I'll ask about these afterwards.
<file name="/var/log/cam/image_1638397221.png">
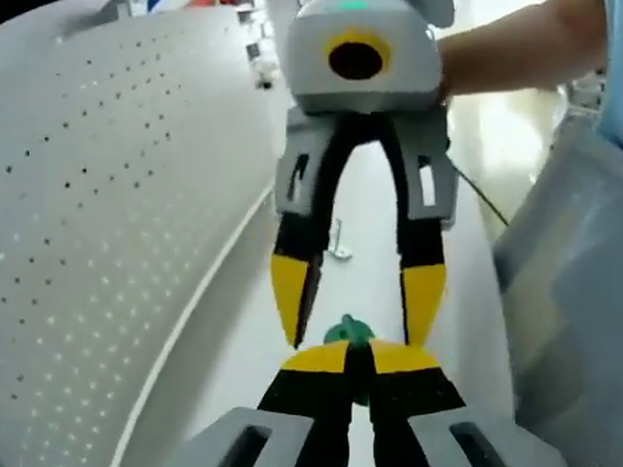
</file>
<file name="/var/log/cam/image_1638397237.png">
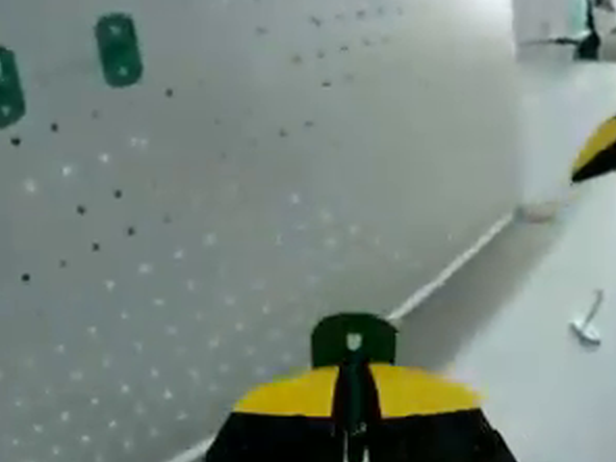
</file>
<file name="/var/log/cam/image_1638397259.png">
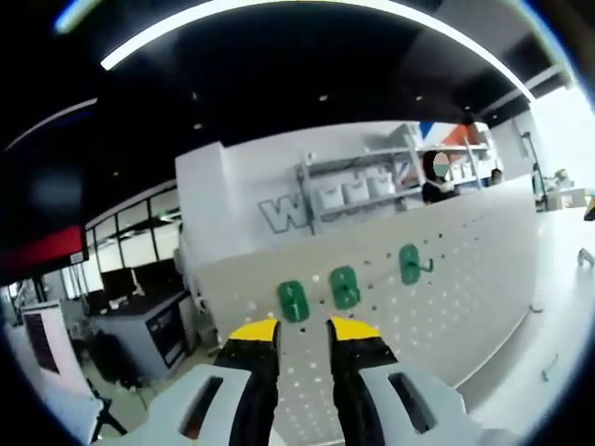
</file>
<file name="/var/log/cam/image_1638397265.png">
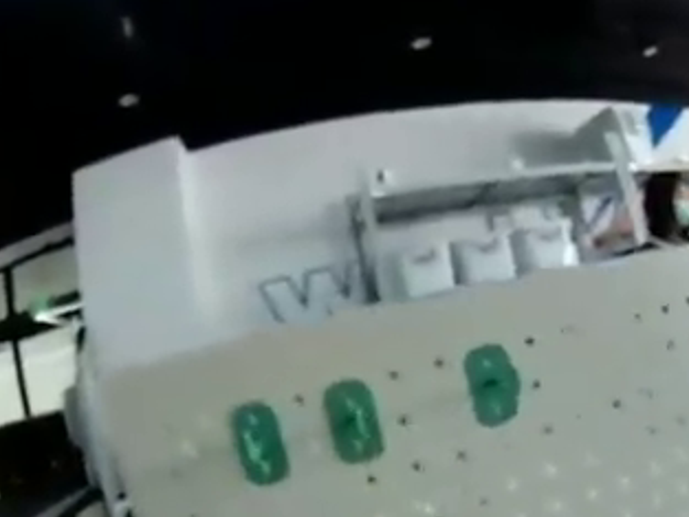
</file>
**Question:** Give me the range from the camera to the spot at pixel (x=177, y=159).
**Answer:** 265.0 centimeters

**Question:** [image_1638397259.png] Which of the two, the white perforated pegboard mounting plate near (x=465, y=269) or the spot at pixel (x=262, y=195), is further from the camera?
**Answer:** The spot at pixel (x=262, y=195)

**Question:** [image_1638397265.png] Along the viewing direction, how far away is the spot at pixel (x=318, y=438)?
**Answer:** 23.1 centimeters

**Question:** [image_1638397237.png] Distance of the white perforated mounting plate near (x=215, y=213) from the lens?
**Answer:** 30.4 centimeters

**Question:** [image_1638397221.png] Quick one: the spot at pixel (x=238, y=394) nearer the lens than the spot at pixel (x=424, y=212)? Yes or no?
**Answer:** No

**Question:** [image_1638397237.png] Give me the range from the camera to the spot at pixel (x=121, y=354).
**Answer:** 28.3 centimeters

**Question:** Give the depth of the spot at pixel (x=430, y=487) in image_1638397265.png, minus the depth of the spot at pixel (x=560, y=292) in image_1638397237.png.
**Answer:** -19.8 centimeters

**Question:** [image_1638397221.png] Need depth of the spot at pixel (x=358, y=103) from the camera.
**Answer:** 13.3 centimeters

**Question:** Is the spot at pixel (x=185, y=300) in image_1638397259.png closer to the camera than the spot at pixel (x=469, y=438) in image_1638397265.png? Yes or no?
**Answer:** No

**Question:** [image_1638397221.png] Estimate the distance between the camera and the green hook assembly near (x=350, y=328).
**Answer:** 12.9 centimeters

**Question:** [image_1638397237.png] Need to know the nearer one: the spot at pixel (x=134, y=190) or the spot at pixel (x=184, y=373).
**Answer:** The spot at pixel (x=134, y=190)

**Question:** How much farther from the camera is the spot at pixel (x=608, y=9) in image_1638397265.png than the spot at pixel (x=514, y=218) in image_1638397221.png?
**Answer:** 188.4 centimeters

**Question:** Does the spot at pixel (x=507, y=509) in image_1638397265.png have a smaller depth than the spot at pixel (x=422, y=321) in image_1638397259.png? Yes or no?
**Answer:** No

